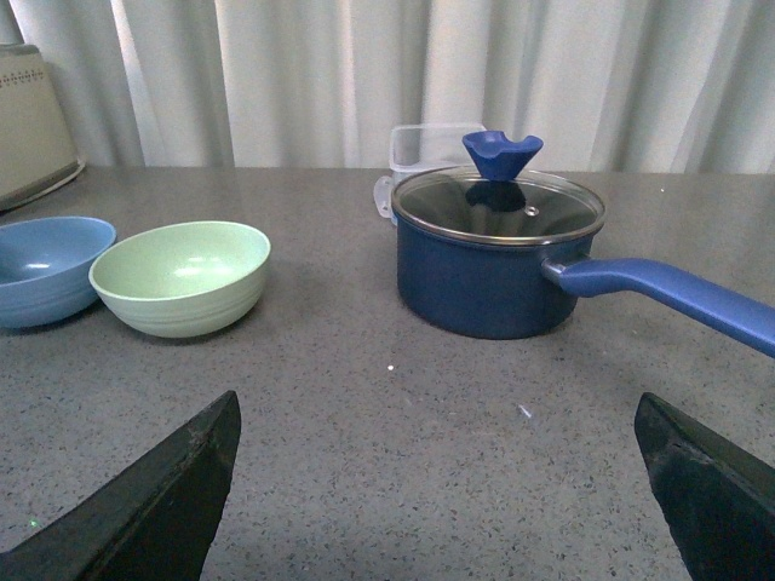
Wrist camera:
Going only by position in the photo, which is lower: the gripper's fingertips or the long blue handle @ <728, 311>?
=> the gripper's fingertips
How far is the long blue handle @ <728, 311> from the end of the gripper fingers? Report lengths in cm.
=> 21.8 cm
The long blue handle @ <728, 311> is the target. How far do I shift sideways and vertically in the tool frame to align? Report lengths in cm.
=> right 16.4 cm, down 5.8 cm
